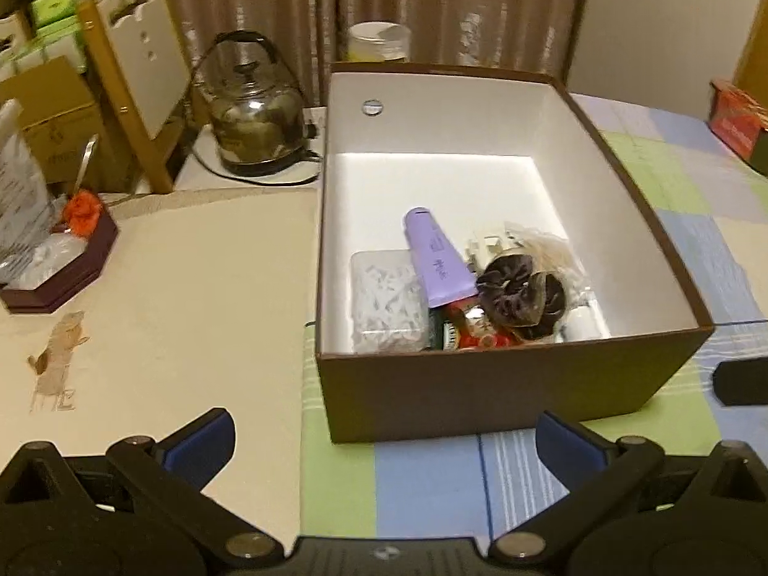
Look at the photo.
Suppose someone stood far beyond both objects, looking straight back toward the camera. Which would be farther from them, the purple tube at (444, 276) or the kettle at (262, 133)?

The purple tube.

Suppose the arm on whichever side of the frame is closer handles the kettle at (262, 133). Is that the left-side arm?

Yes.

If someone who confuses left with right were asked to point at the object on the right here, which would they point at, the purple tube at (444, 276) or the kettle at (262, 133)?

The kettle.

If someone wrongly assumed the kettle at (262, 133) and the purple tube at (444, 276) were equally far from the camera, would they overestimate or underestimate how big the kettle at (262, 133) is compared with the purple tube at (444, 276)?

Underestimate.

